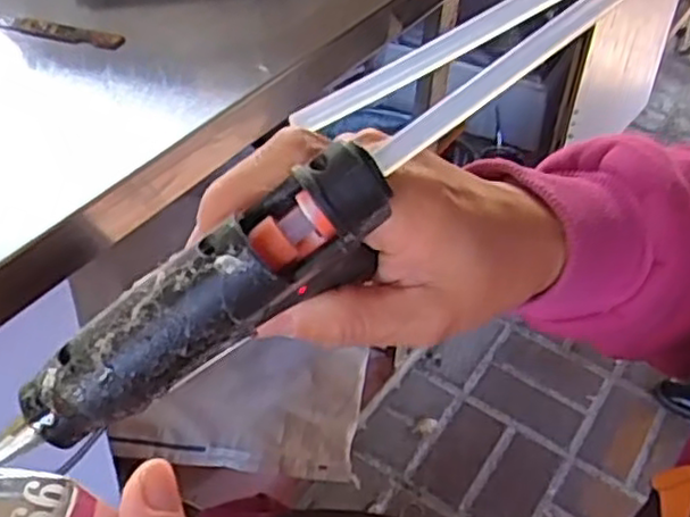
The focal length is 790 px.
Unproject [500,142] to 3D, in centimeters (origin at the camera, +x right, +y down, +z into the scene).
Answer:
(31.9, -23.8, 160.4)

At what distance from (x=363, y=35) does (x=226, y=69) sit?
4.31 inches

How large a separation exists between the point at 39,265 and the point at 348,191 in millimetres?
211

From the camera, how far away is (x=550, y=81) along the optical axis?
151.3 centimetres

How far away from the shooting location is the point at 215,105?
24.17 inches

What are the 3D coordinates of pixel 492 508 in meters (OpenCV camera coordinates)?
(0.225, 0.380, 1.213)

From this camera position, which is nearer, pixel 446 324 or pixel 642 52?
pixel 446 324

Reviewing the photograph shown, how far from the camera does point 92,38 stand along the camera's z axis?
1.516ft

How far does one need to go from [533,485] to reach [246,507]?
2.583 ft

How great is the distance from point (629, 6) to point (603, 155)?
4.129 ft

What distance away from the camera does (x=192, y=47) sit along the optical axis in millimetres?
566

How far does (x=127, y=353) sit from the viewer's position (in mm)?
181

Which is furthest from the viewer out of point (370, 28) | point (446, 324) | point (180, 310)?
point (370, 28)

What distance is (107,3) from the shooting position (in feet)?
1.704

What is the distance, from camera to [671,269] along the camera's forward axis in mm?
319

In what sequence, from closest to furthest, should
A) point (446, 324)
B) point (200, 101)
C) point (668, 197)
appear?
point (446, 324) < point (668, 197) < point (200, 101)

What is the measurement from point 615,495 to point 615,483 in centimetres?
2.1

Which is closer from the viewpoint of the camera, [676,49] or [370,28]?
[370,28]

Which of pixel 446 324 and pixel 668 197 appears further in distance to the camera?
pixel 668 197

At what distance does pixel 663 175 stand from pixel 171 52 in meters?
0.369

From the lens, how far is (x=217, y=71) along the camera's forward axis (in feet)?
1.915

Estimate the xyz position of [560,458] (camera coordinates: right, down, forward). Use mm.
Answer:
(343, 317, 1261)

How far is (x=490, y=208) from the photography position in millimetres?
260
